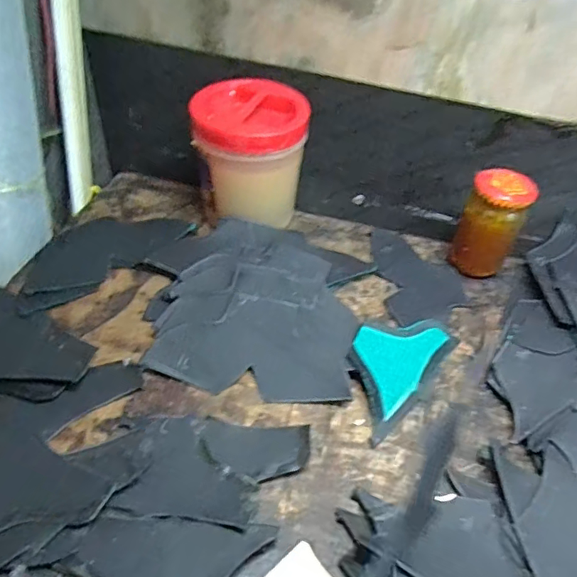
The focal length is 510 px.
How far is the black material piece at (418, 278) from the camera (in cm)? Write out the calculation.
Endpoints: (400, 236), (400, 326)
True size ~ 10.1 cm
Size in pixels = 326 - 236 = 90 px
Distance = focal length * true size / size in pixels = 510 * 10.1 / 90 = 57.2 cm
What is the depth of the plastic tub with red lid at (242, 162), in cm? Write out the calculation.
Endpoints: (253, 78), (253, 222)
True size ~ 16.3 cm
Size in pixels = 222 - 78 = 144 px
Distance = focal length * true size / size in pixels = 510 * 16.3 / 144 = 57.7 cm
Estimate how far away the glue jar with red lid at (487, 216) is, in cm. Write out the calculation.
Endpoints: (511, 169), (473, 277)
True size ~ 12.3 cm
Size in pixels = sqrt((511 - 473)**2 + (277 - 169)**2) = 114 px
Distance = focal length * true size / size in pixels = 510 * 12.3 / 114 = 55.0 cm
